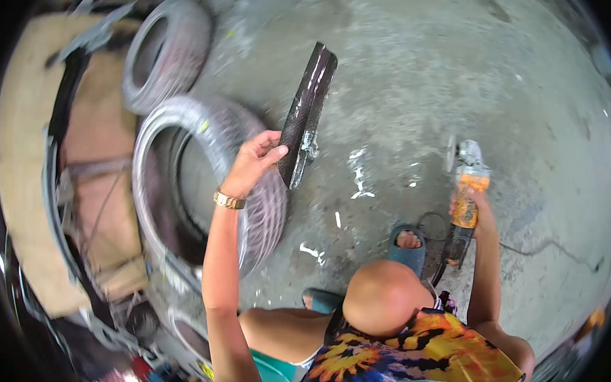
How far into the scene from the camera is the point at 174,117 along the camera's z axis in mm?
522

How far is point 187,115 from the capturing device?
0.488m

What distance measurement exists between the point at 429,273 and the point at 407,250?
15.9cm

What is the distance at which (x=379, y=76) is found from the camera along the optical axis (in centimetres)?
52.6

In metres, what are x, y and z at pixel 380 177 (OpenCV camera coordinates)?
(0.219, -0.038, 0.591)

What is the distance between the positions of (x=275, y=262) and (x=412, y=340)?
0.632 meters

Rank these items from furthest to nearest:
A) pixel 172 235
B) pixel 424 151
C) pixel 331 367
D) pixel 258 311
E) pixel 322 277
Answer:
1. pixel 172 235
2. pixel 322 277
3. pixel 424 151
4. pixel 258 311
5. pixel 331 367

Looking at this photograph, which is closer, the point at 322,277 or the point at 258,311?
the point at 258,311

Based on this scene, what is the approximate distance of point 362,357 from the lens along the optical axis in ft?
0.679

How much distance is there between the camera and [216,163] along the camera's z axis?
48.1cm

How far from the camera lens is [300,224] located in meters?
0.710

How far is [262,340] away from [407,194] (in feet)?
1.836

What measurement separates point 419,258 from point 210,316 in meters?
0.561

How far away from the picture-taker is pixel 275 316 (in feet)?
1.482

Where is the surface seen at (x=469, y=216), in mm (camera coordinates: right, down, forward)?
(319, 55, 319)

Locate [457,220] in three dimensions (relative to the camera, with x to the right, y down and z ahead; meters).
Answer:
(0.301, 0.062, 0.339)

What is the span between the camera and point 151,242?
0.690 m

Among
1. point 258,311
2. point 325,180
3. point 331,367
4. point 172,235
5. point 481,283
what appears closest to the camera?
point 331,367

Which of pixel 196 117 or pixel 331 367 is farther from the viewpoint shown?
pixel 196 117

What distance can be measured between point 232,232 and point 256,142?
0.160 metres

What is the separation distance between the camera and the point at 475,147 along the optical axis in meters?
0.303

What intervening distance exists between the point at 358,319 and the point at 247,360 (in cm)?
18.2

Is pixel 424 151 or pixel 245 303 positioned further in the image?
pixel 245 303
